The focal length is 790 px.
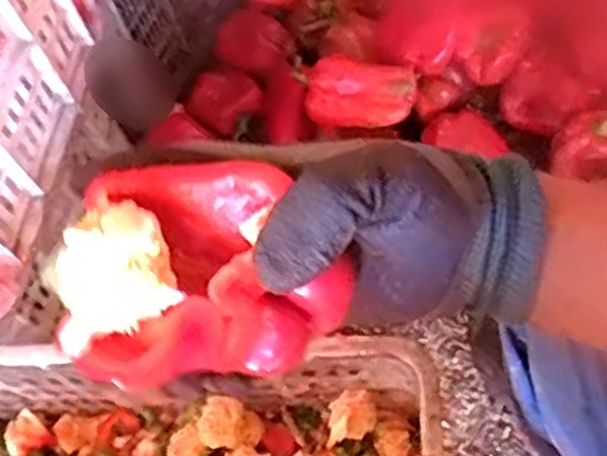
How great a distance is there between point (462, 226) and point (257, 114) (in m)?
0.724

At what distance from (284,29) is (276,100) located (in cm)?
10.1

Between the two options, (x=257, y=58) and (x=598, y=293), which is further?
(x=257, y=58)

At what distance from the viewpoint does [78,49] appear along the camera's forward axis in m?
0.754

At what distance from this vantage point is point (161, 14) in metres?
1.007

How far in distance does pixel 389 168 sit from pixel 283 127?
0.711 m

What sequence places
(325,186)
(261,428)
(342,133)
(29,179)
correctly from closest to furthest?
(325,186)
(29,179)
(261,428)
(342,133)

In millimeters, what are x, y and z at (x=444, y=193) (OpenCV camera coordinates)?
(56, -13, 312)

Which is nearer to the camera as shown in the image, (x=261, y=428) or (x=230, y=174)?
(x=230, y=174)

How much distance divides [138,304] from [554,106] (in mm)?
765

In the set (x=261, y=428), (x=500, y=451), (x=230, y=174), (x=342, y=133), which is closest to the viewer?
(x=230, y=174)

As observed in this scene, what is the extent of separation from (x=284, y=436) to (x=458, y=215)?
48.2 centimetres

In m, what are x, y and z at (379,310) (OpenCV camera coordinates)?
(0.034, 0.036, 0.348)

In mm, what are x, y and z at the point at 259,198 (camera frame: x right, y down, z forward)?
(-18, -12, 323)

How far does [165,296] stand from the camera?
1.008ft

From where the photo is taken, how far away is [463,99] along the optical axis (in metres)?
0.948

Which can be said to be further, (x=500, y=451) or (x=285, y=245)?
(x=500, y=451)

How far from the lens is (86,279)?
297 mm

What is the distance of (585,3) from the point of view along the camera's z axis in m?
1.119

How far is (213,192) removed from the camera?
32.5cm

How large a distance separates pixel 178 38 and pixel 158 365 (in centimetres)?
79.4

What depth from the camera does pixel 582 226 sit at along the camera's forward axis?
0.339 meters

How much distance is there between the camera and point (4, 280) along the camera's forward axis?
664 millimetres
